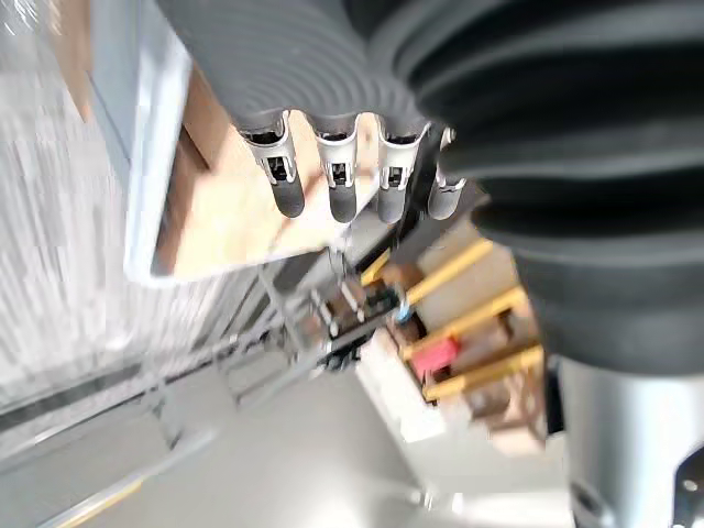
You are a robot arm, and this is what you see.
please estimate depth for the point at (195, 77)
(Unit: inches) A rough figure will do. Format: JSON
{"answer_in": 13}
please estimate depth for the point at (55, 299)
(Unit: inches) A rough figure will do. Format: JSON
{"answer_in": 47}
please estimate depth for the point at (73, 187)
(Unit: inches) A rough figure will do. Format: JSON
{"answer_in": 33}
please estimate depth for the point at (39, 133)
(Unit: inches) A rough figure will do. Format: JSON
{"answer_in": 27}
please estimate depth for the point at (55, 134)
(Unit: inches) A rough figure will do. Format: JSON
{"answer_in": 28}
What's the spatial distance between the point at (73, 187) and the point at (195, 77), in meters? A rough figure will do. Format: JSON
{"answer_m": 0.78}
